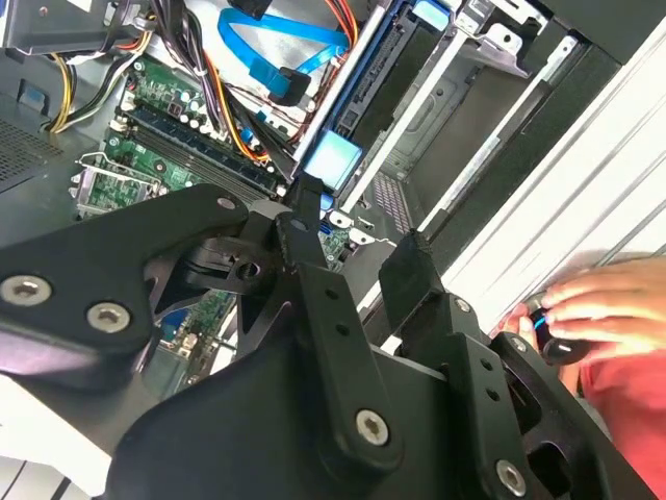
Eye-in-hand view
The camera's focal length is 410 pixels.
3D distance between point (208, 238) and point (348, 300) ... 35 millimetres
straight-line distance point (387, 446) to point (25, 274) ... 60 millimetres
point (25, 274) distance from viewpoint ... 62 millimetres
estimated depth of point (226, 63) ... 348 millimetres
